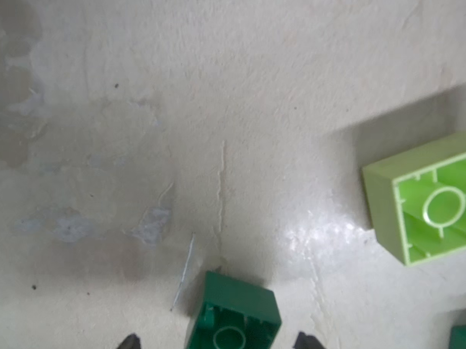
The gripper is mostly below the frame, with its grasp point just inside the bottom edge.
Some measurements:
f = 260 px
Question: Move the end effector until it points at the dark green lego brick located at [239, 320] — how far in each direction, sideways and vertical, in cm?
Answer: Right 0.6cm, then up 0.5cm

